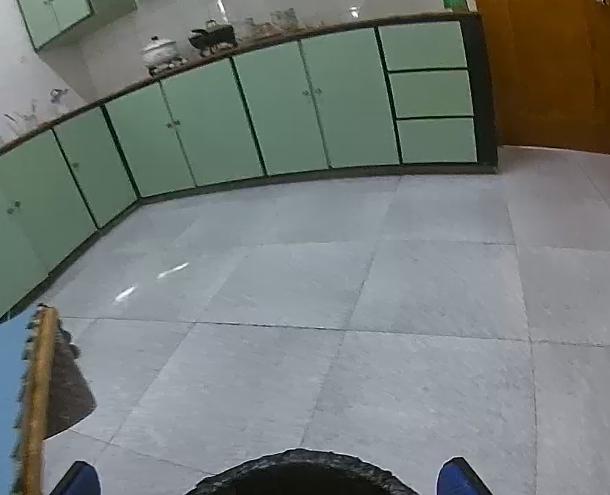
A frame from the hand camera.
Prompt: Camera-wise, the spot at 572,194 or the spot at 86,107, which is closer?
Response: the spot at 572,194

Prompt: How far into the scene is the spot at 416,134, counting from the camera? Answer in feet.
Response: ~6.2 ft

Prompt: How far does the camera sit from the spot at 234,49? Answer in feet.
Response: ~6.4 ft

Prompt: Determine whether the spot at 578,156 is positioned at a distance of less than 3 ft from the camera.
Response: no

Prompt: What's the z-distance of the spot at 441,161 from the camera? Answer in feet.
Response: ~6.3 ft

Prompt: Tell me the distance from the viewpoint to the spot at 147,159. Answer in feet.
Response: ~8.0 ft

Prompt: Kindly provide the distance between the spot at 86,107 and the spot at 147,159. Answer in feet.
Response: ~1.7 ft

